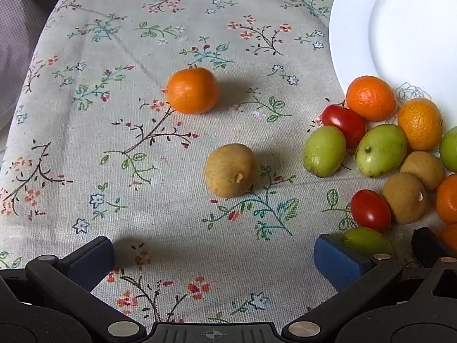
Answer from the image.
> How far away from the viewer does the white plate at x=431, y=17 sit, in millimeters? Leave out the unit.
167
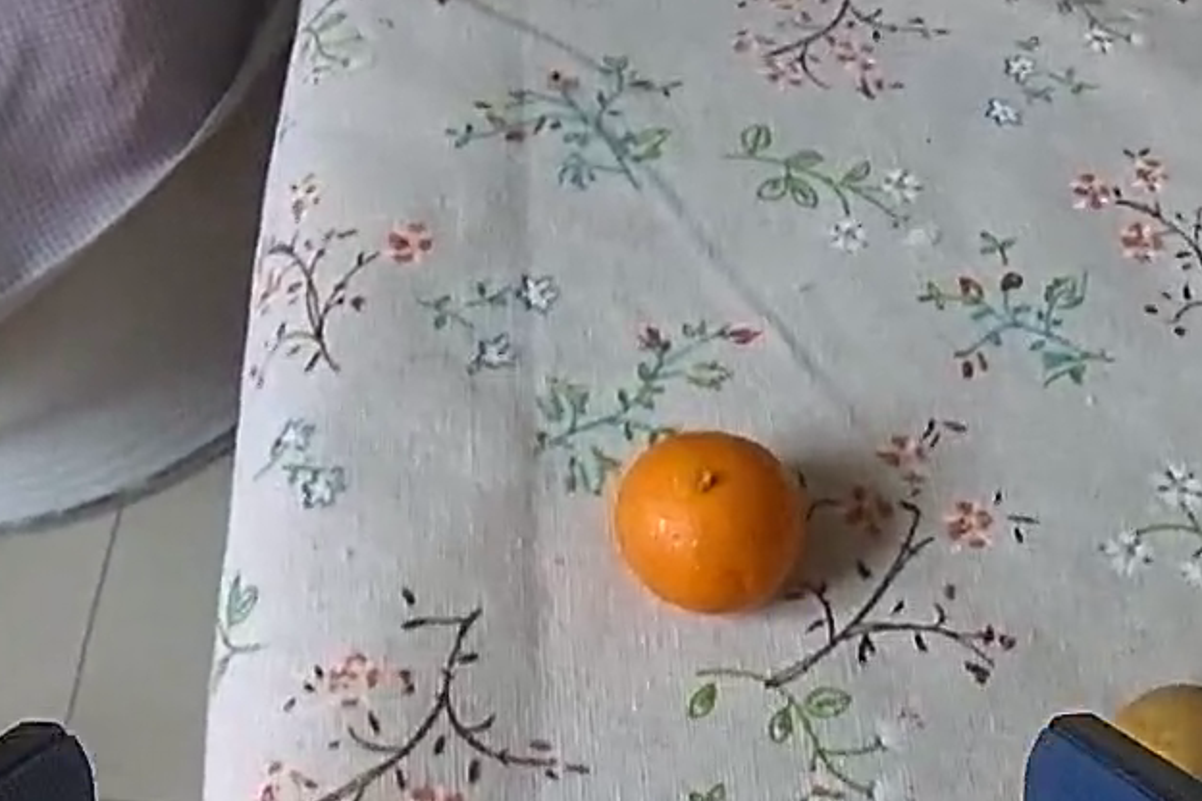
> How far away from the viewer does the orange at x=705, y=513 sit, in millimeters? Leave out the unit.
246
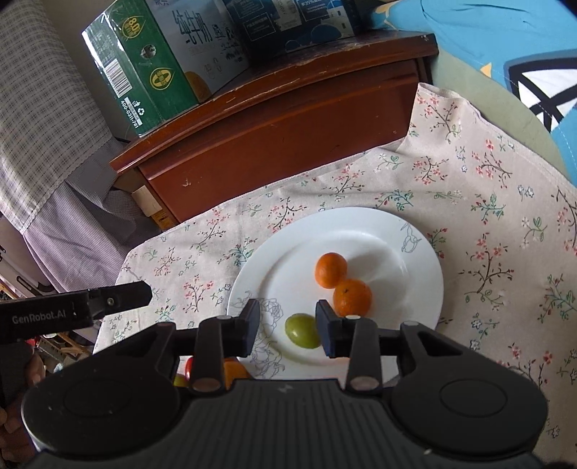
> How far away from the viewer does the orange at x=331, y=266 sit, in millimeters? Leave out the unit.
236
